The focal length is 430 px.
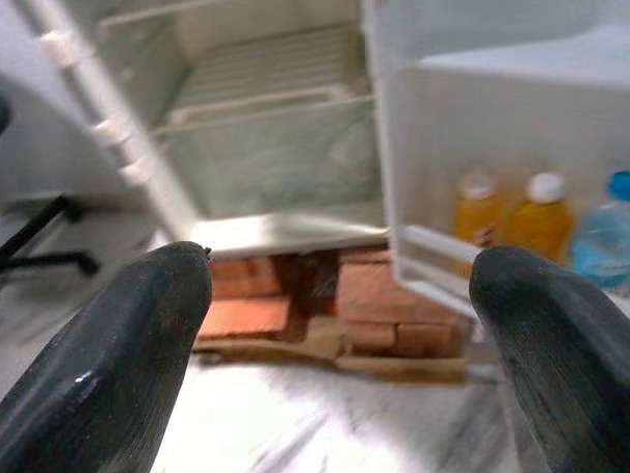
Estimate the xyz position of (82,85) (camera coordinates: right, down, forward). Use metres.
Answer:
(-0.326, -0.211, 0.593)

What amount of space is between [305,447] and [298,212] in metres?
0.449

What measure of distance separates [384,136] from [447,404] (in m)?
0.565

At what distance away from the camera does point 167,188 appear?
2.537 feet

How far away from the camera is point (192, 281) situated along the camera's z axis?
0.287ft

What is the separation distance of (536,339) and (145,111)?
75.2cm

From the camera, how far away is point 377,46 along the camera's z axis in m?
0.394

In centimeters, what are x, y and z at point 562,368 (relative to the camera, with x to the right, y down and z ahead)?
(4.1, 2.2, 6.8)

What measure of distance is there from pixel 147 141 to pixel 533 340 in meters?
0.737

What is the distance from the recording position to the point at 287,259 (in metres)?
0.948

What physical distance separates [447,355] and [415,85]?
556 mm

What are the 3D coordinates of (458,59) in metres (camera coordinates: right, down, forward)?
(0.131, -0.161, 0.385)

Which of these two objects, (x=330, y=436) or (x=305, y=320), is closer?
(x=330, y=436)

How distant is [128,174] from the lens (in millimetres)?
689

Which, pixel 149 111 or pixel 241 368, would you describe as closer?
pixel 149 111

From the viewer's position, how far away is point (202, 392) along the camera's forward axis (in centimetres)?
90.0

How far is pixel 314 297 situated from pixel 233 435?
0.340m

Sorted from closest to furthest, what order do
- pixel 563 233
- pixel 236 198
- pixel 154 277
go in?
pixel 154 277 → pixel 563 233 → pixel 236 198

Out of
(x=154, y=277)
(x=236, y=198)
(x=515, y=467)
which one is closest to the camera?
(x=154, y=277)

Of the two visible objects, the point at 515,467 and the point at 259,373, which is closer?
the point at 515,467

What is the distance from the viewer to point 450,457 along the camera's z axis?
28.57 inches

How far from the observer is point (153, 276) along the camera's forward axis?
0.074 meters

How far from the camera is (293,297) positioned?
957 millimetres
